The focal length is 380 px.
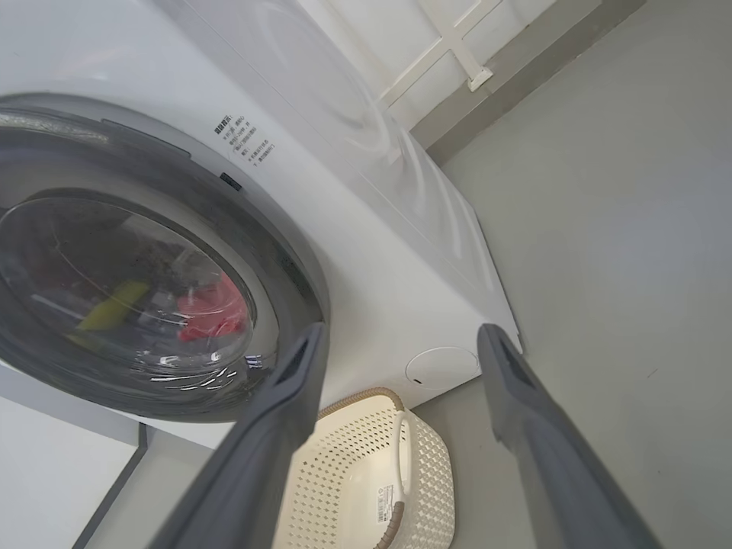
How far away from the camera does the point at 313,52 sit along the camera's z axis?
489 millimetres

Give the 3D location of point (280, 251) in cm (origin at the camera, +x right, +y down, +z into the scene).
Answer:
(-7.8, -2.1, 35.3)

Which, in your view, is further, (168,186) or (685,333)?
(685,333)

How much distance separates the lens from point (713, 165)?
476 mm

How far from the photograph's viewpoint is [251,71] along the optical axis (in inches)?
12.92

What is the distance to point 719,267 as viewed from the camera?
1.330 ft

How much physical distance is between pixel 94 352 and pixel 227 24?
468mm

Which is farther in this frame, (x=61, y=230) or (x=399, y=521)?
(x=61, y=230)

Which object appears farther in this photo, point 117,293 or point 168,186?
point 117,293

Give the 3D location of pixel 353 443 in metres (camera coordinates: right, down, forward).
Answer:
(-0.021, 0.286, 0.640)

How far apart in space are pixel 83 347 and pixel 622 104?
0.98 metres

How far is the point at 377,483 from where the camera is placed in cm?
61.3

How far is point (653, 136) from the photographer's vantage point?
0.58 meters

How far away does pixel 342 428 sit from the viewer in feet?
2.04

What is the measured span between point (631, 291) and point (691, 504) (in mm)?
250

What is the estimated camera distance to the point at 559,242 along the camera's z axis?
0.60m

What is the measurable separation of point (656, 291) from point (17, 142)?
2.202ft

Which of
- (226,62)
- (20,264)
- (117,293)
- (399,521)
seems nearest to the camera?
(226,62)

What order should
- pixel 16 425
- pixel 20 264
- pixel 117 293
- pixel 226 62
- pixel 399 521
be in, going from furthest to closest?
pixel 16 425 → pixel 117 293 → pixel 20 264 → pixel 399 521 → pixel 226 62

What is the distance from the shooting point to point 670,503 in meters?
0.33

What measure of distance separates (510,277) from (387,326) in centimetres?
27.8

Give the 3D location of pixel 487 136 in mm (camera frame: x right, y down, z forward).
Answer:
(319, -362, 968)

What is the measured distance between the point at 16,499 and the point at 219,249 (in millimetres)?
1872
